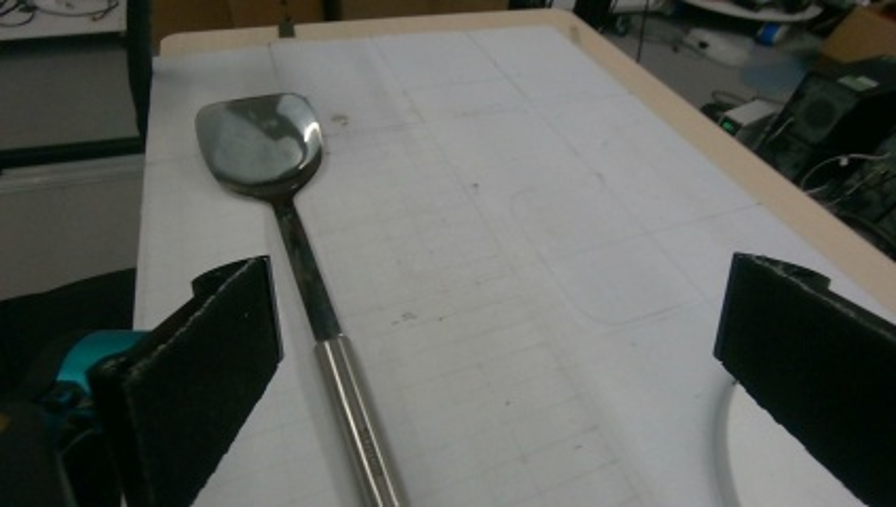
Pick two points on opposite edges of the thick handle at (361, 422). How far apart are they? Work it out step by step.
Physical span ≈ 1.8 cm
Opposite edges: (343, 429), (375, 418)
Span in the image = √((375 - 343)² + (429 - 418)²) = 34 px
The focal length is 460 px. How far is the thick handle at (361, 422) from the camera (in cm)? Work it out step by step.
Depth = focal length × physical span / span in the image = 460 × 1.8 / 34 = 24.4 cm
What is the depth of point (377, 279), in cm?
32.1
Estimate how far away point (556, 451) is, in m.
0.252
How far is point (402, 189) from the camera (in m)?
0.388
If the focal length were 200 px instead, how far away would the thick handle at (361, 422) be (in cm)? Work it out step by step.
Depth = focal length × physical span / span in the image = 200 × 1.8 / 34 = 10.6 cm
